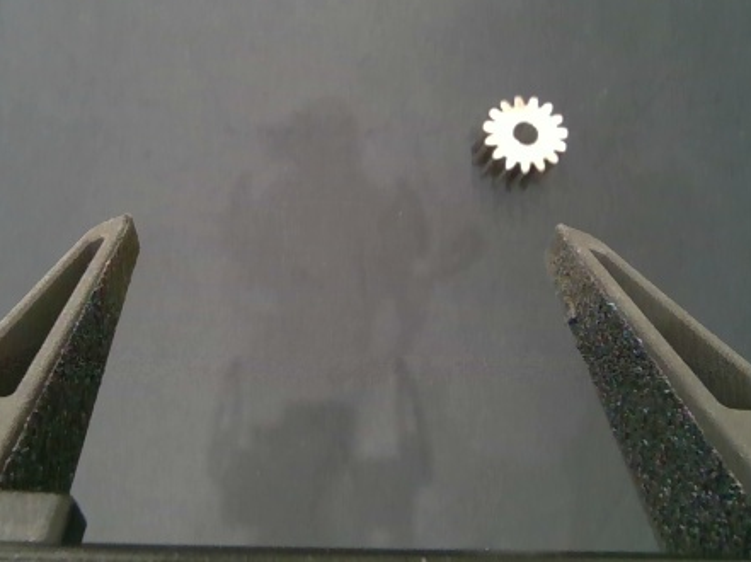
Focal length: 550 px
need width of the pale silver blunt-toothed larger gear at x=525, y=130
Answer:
48 mm
